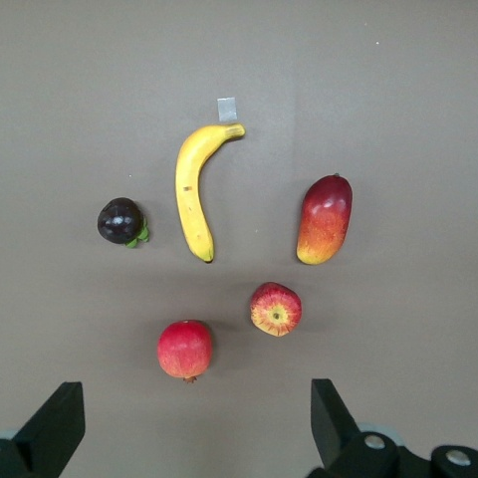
Reading the scene left to right like a line of text, which comes first, the apple at x=275, y=304 or the dark purple fruit at x=119, y=221?
A: the apple
B: the dark purple fruit
Answer: B
Which side of the dark purple fruit at x=119, y=221 is its near side to the gripper, left or right, as the camera sees it?
A: left
B: right
Answer: B
